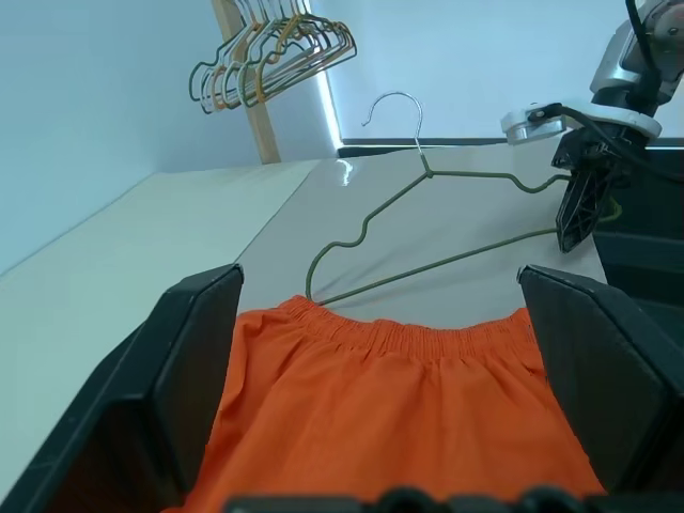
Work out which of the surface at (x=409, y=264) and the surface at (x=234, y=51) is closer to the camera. The surface at (x=409, y=264) is in front.
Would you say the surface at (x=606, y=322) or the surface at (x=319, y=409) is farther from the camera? The surface at (x=319, y=409), it's more distant.
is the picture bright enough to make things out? yes, it's well lit and things are easy to make out.
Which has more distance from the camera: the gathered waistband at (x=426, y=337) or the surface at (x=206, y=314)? The gathered waistband at (x=426, y=337) is farther.
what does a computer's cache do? it keeps recently or often used data close by so it can be fetched faster.
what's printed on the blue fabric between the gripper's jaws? the fabric there is orange, not blue, and i can't see any print on it.
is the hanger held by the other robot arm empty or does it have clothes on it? empty, no clothes on it
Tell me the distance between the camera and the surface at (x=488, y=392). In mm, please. It's about 275 mm away.
